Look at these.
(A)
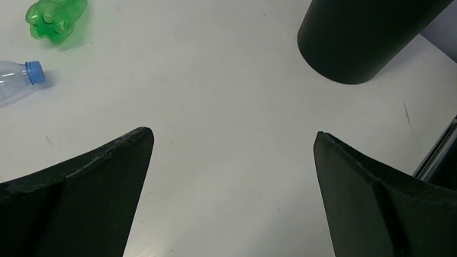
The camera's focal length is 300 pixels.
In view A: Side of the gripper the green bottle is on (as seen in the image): left
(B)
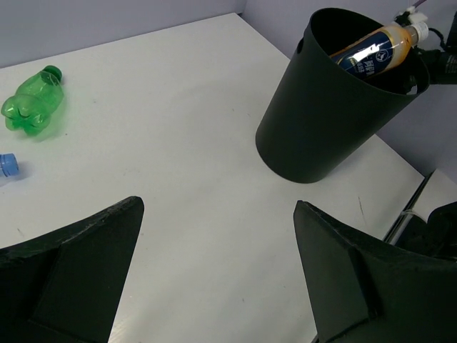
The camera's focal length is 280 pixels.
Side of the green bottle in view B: left.
